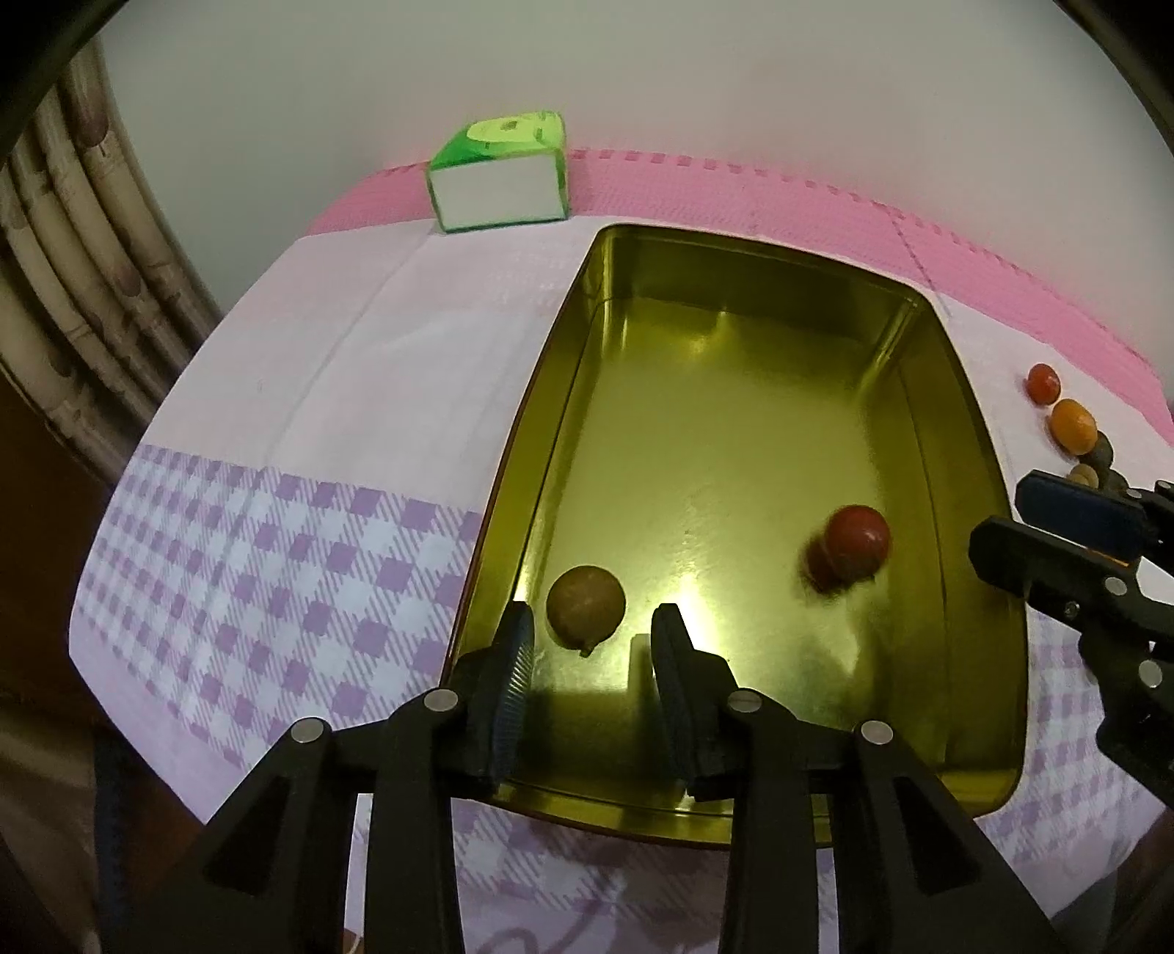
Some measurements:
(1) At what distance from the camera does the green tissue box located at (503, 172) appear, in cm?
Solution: Roughly 24.8 cm from the viewpoint.
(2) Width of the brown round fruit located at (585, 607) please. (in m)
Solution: 0.028 m, roughly.
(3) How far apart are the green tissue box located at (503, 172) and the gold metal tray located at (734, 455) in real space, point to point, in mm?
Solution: Roughly 247 mm in a straight line.
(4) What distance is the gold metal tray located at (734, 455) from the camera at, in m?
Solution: I'd estimate 0.181 m.
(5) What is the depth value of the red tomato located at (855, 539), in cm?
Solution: I'd say 13.4 cm.
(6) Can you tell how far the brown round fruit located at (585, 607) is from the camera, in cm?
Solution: Estimated at 13.2 cm.
